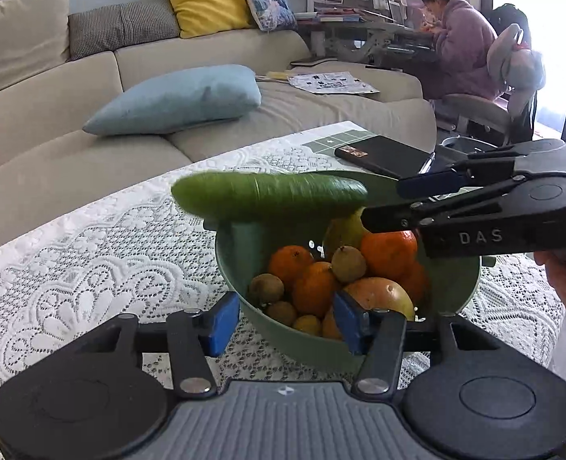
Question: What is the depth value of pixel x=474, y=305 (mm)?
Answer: It's about 248 mm away.

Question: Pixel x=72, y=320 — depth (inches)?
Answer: 9.3 in, roughly.

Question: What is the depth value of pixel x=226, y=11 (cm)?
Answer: About 111.0 cm.

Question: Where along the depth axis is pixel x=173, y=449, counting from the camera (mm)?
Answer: Looks like 40 mm.

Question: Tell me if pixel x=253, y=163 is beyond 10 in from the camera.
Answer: yes

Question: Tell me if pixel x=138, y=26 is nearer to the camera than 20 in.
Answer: no

